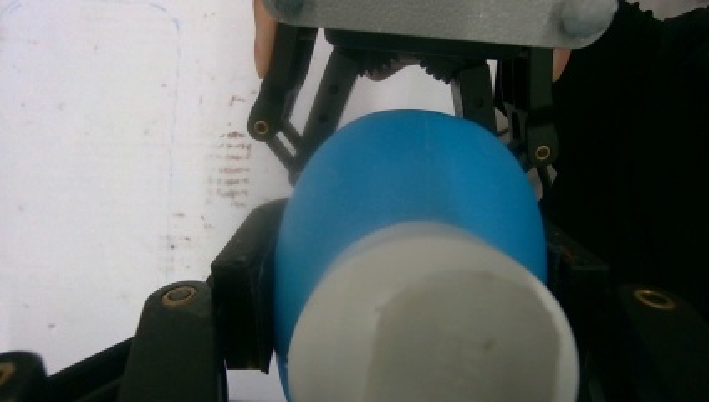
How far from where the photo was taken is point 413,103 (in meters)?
0.342

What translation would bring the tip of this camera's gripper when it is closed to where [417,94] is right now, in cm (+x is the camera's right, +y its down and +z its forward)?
(4.9, -10.8, 22.8)

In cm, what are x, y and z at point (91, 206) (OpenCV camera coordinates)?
(-26.0, 0.5, 35.5)

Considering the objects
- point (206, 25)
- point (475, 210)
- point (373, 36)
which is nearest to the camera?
point (475, 210)

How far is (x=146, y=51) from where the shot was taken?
0.345 metres

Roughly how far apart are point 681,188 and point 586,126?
121mm

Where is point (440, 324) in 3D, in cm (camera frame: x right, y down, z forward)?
(1.2, 1.7, 5.1)

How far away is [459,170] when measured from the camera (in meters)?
0.070

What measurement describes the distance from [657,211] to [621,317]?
1.256 ft

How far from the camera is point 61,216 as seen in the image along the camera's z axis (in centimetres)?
35.6

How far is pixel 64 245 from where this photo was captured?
0.357 m

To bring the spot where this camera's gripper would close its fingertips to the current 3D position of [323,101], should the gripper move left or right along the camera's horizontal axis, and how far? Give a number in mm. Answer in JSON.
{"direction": "left", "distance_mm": 20}

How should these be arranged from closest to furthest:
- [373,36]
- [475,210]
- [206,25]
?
[475,210] → [373,36] → [206,25]

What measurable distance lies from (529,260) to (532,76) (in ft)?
0.230

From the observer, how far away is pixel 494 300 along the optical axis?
51mm

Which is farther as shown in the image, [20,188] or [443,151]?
[20,188]

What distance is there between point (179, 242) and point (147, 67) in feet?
0.559

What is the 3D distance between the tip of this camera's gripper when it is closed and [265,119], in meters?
0.056

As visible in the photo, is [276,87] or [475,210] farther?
[276,87]

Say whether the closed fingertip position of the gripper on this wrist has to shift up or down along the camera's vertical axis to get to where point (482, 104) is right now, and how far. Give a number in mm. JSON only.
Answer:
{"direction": "up", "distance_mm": 40}

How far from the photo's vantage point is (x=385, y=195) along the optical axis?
6.8cm

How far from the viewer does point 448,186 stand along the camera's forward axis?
0.068 meters

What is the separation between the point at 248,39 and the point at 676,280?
46.5 cm

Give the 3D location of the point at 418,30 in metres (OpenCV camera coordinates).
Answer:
(0.018, -0.048, 0.102)

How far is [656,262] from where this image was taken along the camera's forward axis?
35.4 cm

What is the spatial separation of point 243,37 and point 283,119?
0.259 meters
